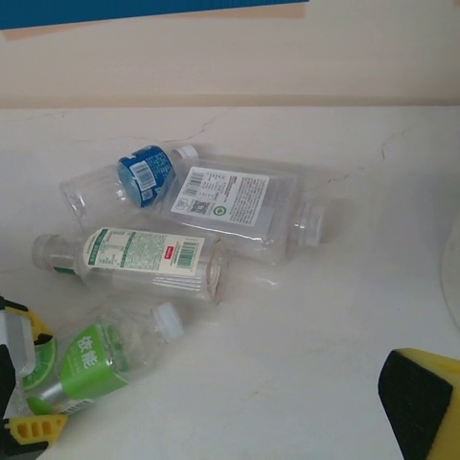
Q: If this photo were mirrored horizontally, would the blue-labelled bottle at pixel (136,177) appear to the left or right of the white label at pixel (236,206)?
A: Right.
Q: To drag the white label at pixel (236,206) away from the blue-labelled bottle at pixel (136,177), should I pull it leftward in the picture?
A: No.
